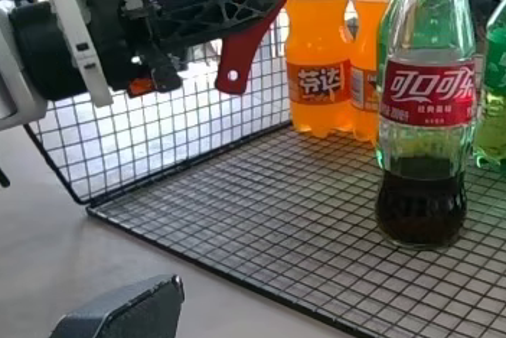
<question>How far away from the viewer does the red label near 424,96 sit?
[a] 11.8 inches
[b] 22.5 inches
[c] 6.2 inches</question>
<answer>[a] 11.8 inches</answer>
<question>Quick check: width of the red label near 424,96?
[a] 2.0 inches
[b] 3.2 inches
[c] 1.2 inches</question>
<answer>[c] 1.2 inches</answer>
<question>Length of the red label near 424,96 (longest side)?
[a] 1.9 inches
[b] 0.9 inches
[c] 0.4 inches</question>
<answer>[a] 1.9 inches</answer>
